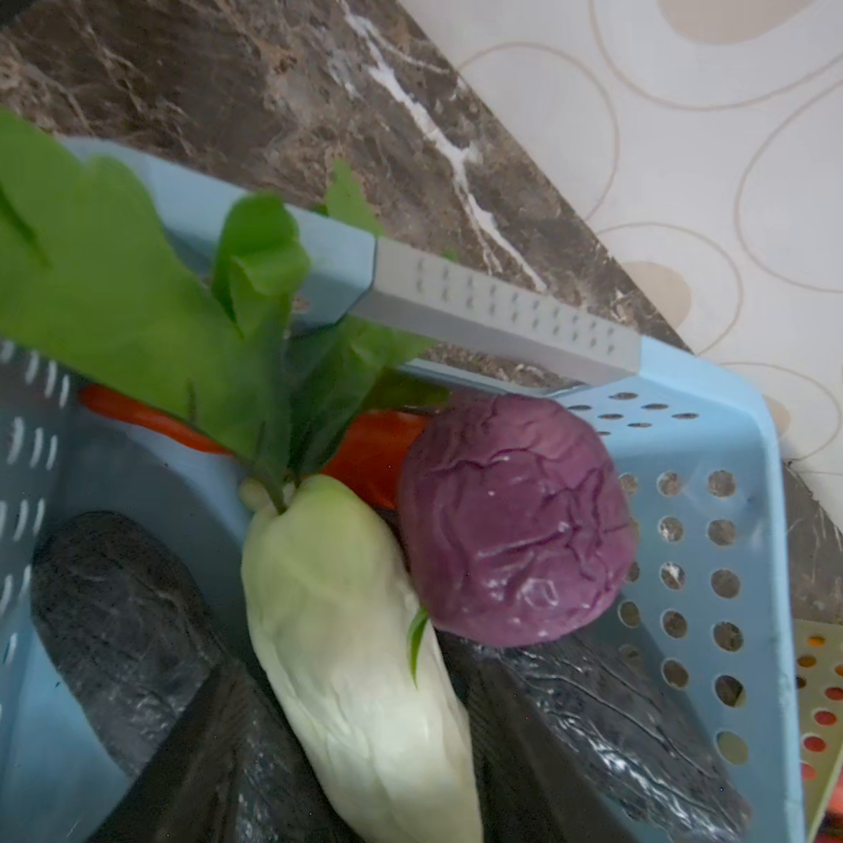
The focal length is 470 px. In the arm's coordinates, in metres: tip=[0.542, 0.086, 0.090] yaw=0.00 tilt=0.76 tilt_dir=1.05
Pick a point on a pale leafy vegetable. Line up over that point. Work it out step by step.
Pale leafy vegetable: pixel (345, 641)
Where the gripper would land: (333, 681)
Offset right in the image ≈ 0.002 m
Offset up in the image ≈ 0.008 m
Image right, in the arm's axes = (cos(yaw), sin(yaw)) = (cos(0.00), sin(0.00)) = (1.000, 0.000)
Image up, in the arm's axes = (-sin(yaw), cos(yaw)) = (0.000, 1.000)
Move = offset right × image right + offset up × image up = 0.002 × (1.000, 0.000) + 0.008 × (0.000, 1.000) = (0.002, 0.008) m
Goal = tip + move = (0.542, 0.086) + (0.002, 0.008) = (0.544, 0.094) m
Distance to move = √(0.002² + 0.008²) = 0.008 m
Lined up to begin with (within 0.02 m)? 0.008 < 0.02, so yes
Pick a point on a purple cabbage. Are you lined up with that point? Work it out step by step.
Purple cabbage: pixel (511, 525)
Where the gripper would land: (333, 681)
Offset right in the image ≈ 0.031 m
Offset up in the image ≈ 0.031 m
Image right, in the arm's axes = (cos(yaw), sin(yaw)) = (cos(0.00), sin(0.00)) = (1.000, 0.000)
Image up, in the arm's axes = (-sin(yaw), cos(yaw)) = (0.000, 1.000)
Move = offset right × image right + offset up × image up = 0.031 × (1.000, 0.000) + 0.031 × (0.000, 1.000) = (0.031, 0.031) m
Goal = tip + move = (0.542, 0.086) + (0.031, 0.031) = (0.573, 0.117) m
Distance to move = √(0.031² + 0.031²) = 0.044 m
Lined up (within 0.02 m)? 0.044 ≥ 0.02, so no
